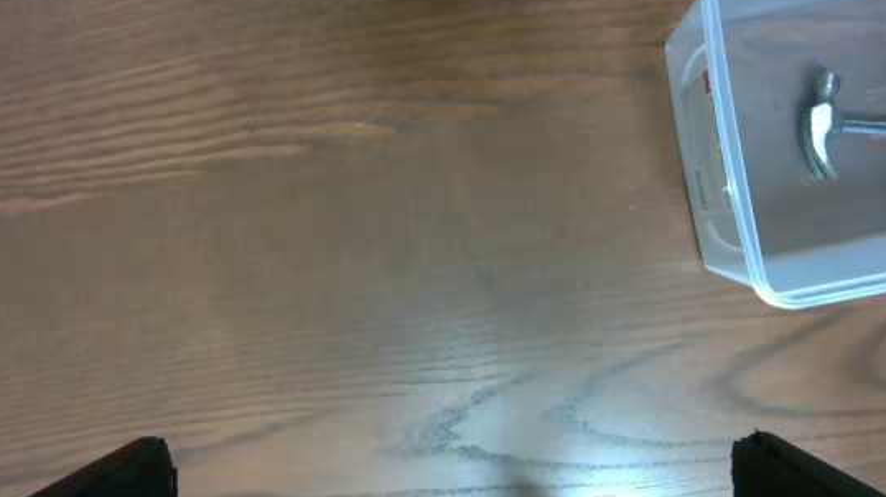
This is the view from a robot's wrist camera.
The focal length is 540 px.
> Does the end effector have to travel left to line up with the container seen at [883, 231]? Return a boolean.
False
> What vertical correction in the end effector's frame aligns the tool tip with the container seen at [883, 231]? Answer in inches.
Down: 2.4 inches.
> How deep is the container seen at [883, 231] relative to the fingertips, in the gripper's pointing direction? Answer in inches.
10.5 inches.
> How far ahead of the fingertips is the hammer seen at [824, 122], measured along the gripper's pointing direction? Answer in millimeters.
287 millimeters.
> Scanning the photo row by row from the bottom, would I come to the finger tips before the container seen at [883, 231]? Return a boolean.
True.
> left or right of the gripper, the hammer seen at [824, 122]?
Right.
